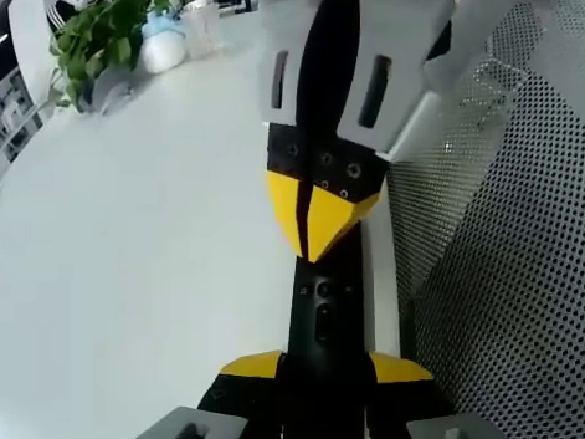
### Find out if the white bottle at pixel (x=162, y=42) is farther than 200 millimeters from the camera
a. No
b. Yes
b.

### Which of the slim black remote control at pixel (x=326, y=332) and pixel (x=375, y=78) is the camera farther from?
a. the slim black remote control at pixel (x=326, y=332)
b. pixel (x=375, y=78)
a.

### What's the range from the camera to pixel (x=165, y=88)?
a. 202 millimeters
b. 401 millimeters
b.

### How long would a straight line from the white bottle at pixel (x=162, y=42) to the slim black remote control at pixel (x=326, y=332) be?
a. 413 millimeters
b. 273 millimeters
c. 180 millimeters
d. 626 millimeters
d.

### Tell me the distance between the camera and pixel (x=222, y=338).
a. 137 millimeters
b. 226 millimeters
a.

